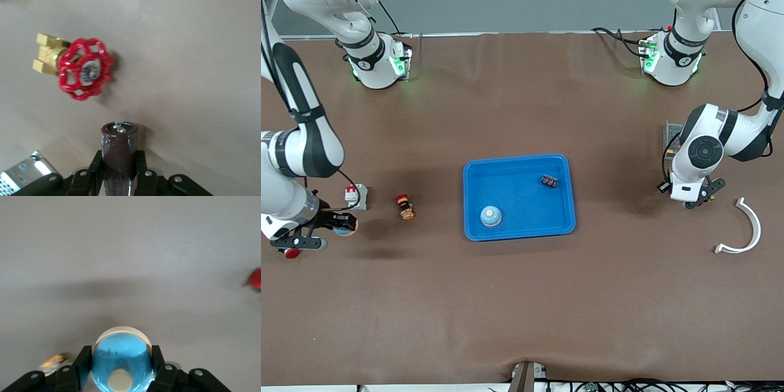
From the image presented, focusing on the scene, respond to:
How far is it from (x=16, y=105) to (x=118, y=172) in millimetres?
156

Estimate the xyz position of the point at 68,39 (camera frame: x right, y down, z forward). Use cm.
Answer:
(-6.2, -5.8, 17.1)

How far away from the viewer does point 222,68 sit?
0.449ft

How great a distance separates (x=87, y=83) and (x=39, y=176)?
0.431 ft

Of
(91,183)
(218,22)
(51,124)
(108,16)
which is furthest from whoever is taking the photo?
(51,124)

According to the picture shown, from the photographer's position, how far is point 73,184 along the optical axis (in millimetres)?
101

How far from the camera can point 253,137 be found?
13.9 centimetres

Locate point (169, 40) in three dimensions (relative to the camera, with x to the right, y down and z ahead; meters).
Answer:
(0.033, -0.048, 0.144)

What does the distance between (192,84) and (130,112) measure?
0.06 m

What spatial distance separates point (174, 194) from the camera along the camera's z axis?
102mm

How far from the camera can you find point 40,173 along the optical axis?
19.7 cm

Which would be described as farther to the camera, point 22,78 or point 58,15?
point 22,78

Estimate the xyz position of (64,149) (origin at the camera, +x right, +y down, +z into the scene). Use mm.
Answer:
(-76, 60, 196)

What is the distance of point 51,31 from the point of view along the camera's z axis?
175 millimetres

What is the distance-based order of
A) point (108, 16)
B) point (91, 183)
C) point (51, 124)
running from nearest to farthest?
point (91, 183)
point (108, 16)
point (51, 124)

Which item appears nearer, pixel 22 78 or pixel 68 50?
pixel 68 50

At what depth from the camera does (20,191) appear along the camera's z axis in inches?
3.80

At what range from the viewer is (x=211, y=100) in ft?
0.47

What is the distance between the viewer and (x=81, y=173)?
117 millimetres

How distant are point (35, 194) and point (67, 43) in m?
0.13

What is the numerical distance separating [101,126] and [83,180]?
74mm

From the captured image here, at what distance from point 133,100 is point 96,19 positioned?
83 mm

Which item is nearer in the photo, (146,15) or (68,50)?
(68,50)
